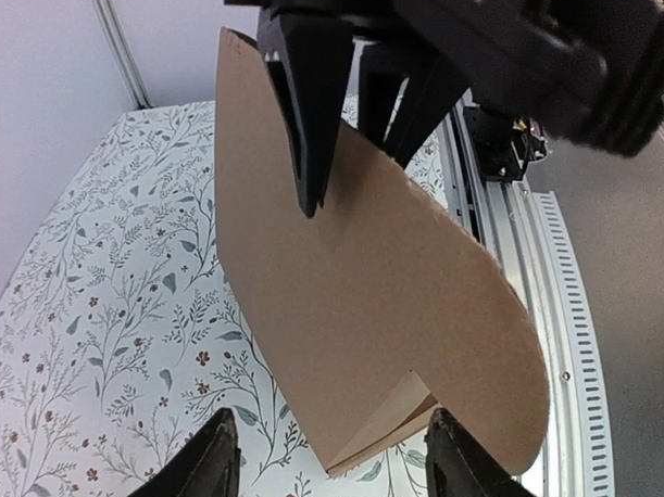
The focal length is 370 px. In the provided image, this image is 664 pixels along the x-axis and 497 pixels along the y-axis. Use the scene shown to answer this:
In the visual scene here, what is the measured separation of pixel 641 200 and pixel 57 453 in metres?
0.920

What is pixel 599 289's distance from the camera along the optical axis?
0.388m

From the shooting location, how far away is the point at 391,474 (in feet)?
0.985

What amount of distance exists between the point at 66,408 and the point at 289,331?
1.124ft

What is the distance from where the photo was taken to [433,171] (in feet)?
1.754

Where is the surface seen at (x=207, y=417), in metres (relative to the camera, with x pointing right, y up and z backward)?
(-0.130, -0.177, -0.345)

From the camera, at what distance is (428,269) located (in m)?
0.119

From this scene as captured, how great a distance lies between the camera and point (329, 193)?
0.526 feet

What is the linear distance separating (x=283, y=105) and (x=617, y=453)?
0.440m

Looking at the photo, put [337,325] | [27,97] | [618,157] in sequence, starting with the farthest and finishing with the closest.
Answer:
[618,157], [27,97], [337,325]

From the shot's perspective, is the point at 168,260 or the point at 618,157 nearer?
the point at 168,260

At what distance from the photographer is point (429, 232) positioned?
0.377 ft

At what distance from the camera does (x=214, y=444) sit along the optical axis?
74mm

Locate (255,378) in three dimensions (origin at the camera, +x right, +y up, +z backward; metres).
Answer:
(-0.080, -0.137, -0.370)

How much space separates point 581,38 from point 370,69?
12.6cm

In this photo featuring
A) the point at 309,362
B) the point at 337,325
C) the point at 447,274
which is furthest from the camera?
the point at 309,362

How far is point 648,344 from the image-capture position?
13.10 inches

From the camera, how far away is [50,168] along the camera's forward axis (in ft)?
1.835

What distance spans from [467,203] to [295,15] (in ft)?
1.557

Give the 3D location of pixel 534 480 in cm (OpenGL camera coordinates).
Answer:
(19.5, -22.6, -27.5)

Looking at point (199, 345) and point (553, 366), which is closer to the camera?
point (553, 366)

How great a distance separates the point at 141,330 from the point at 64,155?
1.488 ft

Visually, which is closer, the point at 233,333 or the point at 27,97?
the point at 233,333
